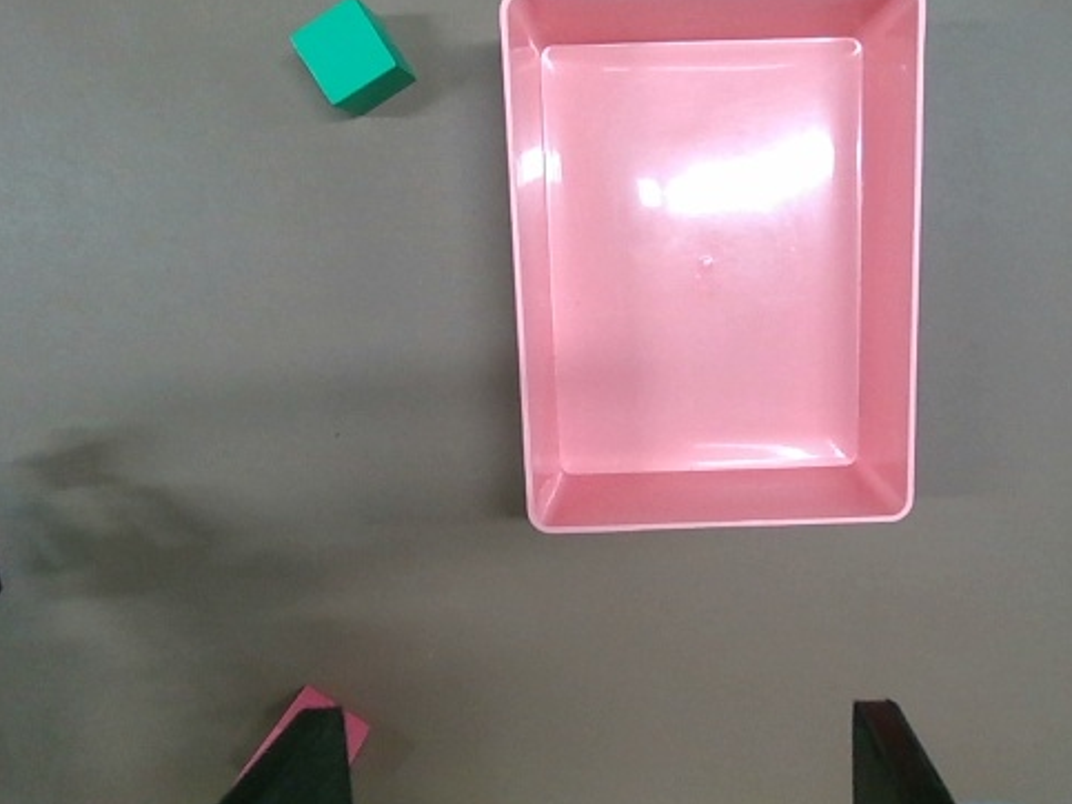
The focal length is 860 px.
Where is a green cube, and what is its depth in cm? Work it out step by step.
Position in the image: (354, 54)
Edges: (315, 82), (389, 33)
Size in pixels = sqrt((389 - 315)**2 + (82 - 33)**2) = 89 px
True size ~ 5.5 cm
Depth = focal length * true size / size in pixels = 860 * 5.5 / 89 = 53.1 cm
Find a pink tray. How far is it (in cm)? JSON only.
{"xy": [709, 256], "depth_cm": 60.3}
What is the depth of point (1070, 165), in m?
0.594
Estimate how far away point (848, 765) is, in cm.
68.3
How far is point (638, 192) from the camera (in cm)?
59.4
